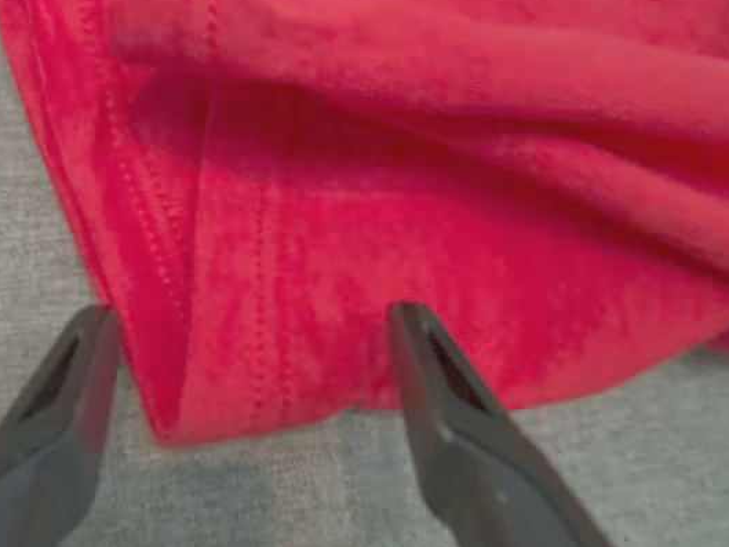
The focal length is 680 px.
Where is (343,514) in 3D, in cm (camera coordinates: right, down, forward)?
(-0.4, 4.4, 12.4)

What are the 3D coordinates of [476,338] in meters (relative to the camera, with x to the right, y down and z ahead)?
(0.021, 0.012, 0.132)

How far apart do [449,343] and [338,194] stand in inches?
1.78

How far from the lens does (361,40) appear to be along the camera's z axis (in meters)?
0.102

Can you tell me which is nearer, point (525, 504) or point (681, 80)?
point (525, 504)

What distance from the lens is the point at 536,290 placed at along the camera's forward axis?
135 mm

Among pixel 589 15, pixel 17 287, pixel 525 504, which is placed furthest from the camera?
pixel 589 15

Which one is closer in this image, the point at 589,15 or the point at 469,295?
the point at 469,295

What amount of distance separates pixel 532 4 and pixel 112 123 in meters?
0.100

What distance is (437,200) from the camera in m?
0.136

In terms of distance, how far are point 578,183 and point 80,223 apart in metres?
0.091

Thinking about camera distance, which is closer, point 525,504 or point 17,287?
point 525,504

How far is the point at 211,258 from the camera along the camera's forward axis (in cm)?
12.0

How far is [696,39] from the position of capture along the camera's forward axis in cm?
17.2

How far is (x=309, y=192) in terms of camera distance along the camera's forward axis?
130 mm

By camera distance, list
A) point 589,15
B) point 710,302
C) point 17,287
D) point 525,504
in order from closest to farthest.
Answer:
point 525,504, point 17,287, point 710,302, point 589,15

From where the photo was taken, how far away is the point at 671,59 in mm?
125

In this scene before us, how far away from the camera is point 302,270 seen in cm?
12.5

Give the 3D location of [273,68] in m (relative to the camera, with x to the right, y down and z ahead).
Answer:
(-0.013, -0.030, 0.100)

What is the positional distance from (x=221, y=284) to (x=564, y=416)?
0.075 meters

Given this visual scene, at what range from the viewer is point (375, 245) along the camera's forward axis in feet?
0.430

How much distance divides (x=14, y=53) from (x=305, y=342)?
0.080 meters

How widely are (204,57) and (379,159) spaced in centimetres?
4.5
